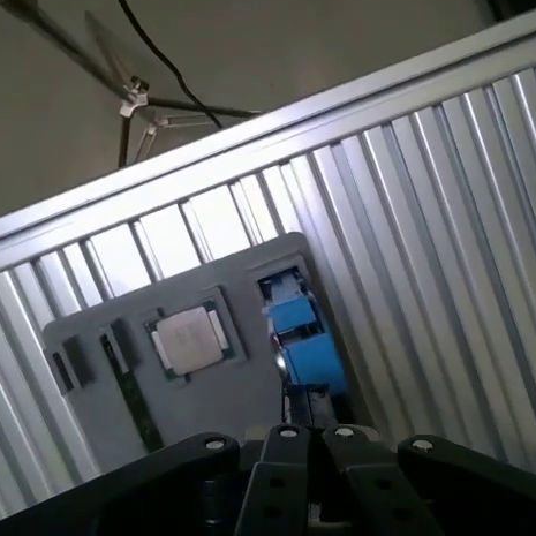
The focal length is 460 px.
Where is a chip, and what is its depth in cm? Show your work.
Position in the image: (191, 337)
Edges: (158, 352), (222, 327)
Apparent size = sqrt((222 - 158)^2 + (352 - 327)^2) = 69 px
True size ≈ 4.8 cm
Distance from the camera = focal length * true size / apparent size = 460 * 4.8 / 69 = 32.0 cm
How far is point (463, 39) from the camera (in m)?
0.330
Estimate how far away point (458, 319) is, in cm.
34.6
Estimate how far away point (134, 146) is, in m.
0.992
